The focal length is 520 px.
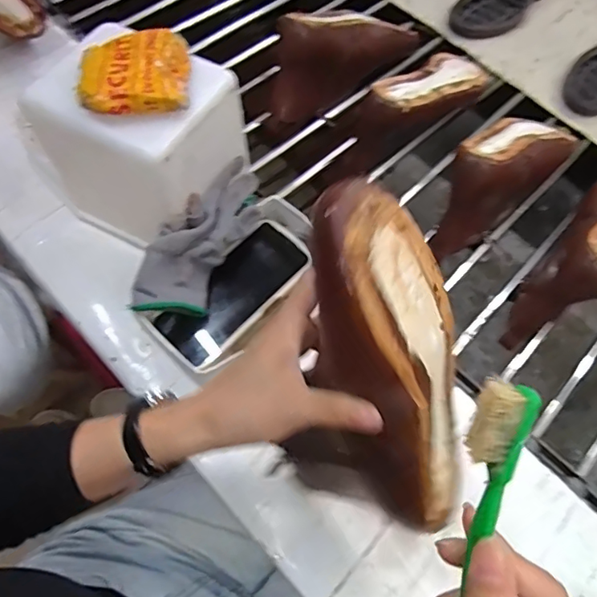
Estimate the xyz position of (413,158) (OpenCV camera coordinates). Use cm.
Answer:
(21.3, -25.8, 94.4)

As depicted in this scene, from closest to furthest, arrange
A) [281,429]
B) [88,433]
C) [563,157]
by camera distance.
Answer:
1. [281,429]
2. [88,433]
3. [563,157]

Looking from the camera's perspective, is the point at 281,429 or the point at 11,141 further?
the point at 11,141

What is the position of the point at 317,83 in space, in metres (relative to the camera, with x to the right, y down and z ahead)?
(0.028, -0.295, 0.714)

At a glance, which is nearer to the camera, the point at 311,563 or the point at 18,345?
the point at 311,563

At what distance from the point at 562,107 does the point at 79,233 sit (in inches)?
27.51

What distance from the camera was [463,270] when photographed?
62.3 centimetres

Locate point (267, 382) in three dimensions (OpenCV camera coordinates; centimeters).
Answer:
(-1.8, 5.0, 31.7)

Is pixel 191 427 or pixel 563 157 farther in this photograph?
pixel 563 157

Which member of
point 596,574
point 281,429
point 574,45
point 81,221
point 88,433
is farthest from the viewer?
point 574,45

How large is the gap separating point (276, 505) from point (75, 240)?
0.366m

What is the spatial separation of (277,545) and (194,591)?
0.248ft

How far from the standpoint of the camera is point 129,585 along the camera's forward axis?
429mm

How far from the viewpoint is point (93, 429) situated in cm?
34.9

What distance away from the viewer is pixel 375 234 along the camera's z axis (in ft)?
0.861

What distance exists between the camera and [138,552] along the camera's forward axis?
489 mm

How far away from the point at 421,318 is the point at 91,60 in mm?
360

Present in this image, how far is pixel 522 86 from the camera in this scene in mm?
773

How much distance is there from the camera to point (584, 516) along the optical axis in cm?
45.5

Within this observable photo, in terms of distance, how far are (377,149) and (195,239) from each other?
316 millimetres

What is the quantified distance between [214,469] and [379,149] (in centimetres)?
45.7

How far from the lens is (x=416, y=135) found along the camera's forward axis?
0.713m

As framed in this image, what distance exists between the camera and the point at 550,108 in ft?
2.488
